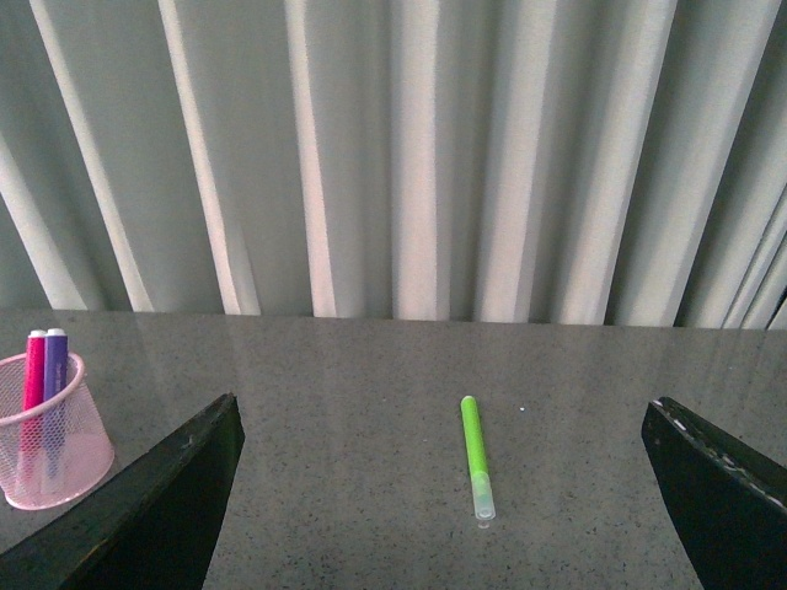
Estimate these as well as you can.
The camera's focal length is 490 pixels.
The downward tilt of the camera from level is 28 degrees.
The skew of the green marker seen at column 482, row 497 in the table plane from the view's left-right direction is 89 degrees.
